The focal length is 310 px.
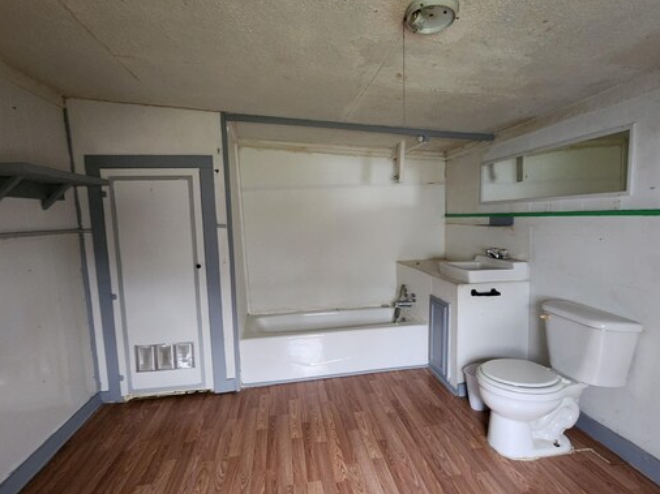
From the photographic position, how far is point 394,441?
1738 mm

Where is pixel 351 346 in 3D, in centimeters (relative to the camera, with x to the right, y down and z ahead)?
(17, 80, 245)

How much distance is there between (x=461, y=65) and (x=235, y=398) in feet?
8.06

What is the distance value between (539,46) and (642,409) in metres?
1.83

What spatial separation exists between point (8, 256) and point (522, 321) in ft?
10.1

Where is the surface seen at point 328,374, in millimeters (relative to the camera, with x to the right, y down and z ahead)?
(-20, 1030, 2434)

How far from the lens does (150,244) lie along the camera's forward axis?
6.86 feet

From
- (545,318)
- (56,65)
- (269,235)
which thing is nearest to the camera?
(56,65)

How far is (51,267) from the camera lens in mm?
1748

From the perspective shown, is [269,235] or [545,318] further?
[269,235]

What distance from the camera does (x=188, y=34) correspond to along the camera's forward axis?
1.23m

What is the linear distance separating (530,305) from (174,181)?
265 cm

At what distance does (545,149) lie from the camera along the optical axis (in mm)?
2169

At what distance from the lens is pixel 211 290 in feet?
7.08

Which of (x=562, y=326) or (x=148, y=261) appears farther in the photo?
(x=148, y=261)

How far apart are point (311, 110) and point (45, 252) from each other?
179 centimetres

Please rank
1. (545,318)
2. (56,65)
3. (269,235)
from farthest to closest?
(269,235) → (545,318) → (56,65)

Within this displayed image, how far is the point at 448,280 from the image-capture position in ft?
7.43

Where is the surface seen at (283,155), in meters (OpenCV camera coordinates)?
(-0.44, -0.86, 2.92)

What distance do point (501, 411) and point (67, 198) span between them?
2.82 m

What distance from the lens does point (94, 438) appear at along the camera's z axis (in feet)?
5.88

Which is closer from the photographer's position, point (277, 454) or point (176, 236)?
point (277, 454)

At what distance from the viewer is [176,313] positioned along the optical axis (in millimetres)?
2142
